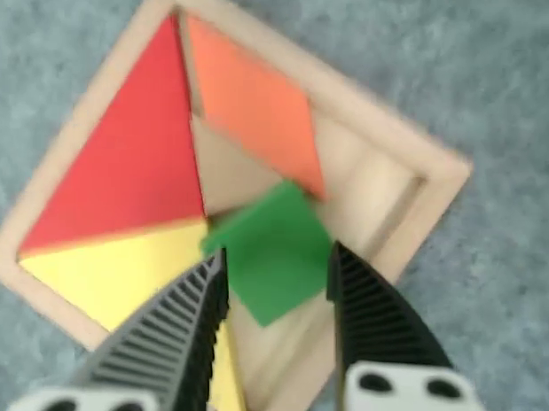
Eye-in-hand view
Query: Could you check if the green square at <270, 250> is closer to the camera than 8.2 inches? True or false?
Result: True
Query: distance between the wooden tray at <364, 183> and the yellow triangle at <121, 276> (inches)? Tell me briefly.
Result: Somewhere around 3 inches.
Query: Need depth of the red triangle at <130, 160> from the camera. Report lengths in inches. Tell me briefly.
Result: About 5 inches.
